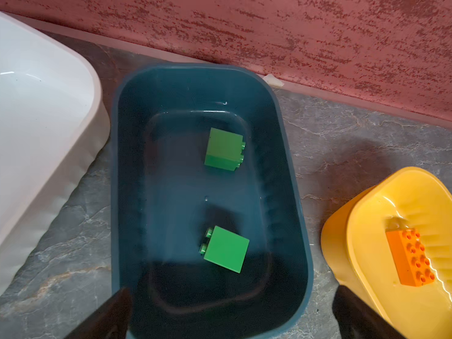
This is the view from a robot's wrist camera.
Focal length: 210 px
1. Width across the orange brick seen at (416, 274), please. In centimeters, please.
4.0 centimetres
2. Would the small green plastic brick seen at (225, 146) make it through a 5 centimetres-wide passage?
yep
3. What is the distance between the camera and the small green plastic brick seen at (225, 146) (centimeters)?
23.2 centimetres
